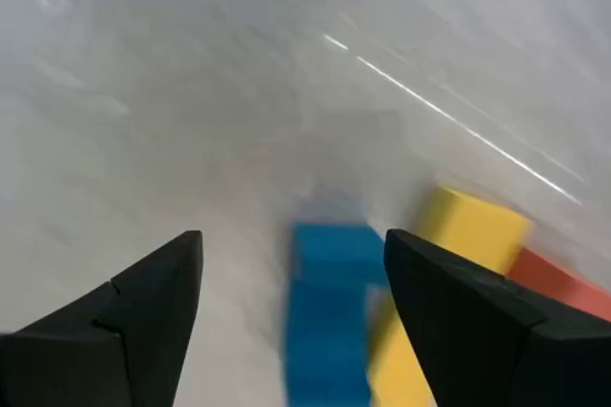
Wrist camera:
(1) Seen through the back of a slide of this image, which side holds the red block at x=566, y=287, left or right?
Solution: left
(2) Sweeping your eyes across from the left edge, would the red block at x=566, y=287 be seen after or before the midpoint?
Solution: after
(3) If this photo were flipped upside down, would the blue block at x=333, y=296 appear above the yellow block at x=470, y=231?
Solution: yes
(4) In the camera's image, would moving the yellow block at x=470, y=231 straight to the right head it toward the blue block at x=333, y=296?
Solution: no
